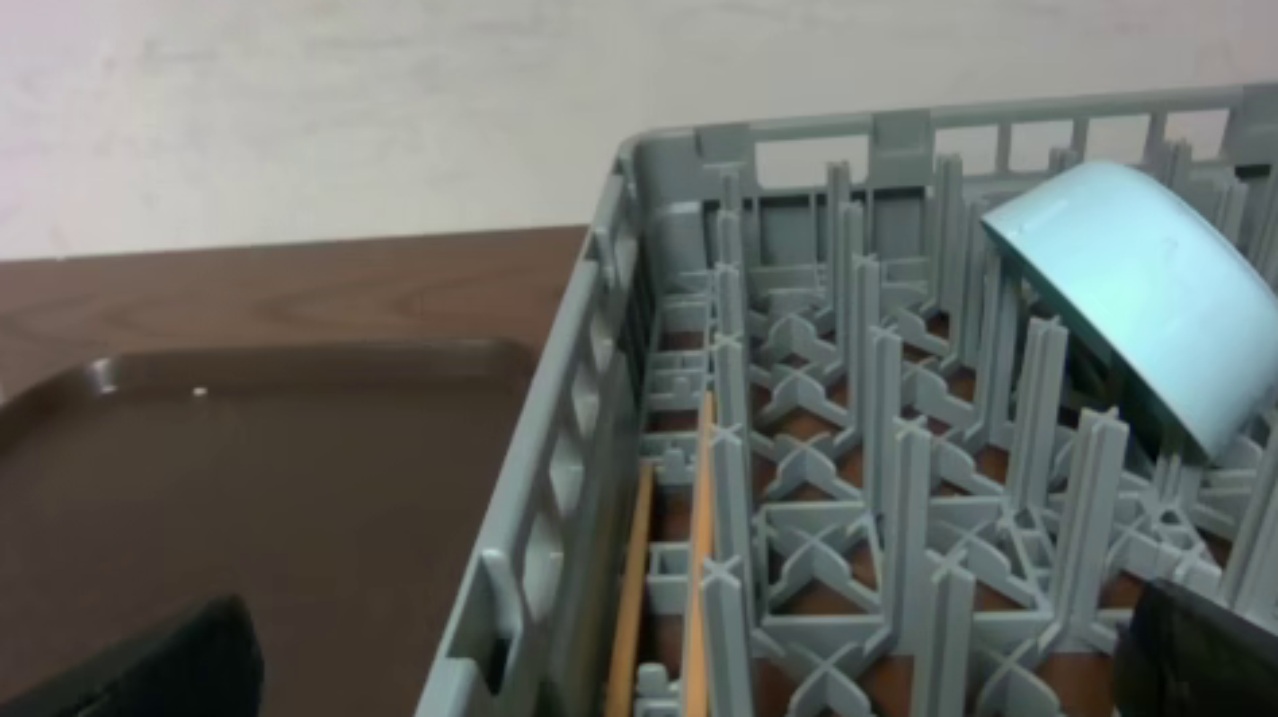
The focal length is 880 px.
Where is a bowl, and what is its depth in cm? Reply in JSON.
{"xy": [1155, 308], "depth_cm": 27.5}
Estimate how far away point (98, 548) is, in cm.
37.1
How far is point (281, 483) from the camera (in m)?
0.399
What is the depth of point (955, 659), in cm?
20.9
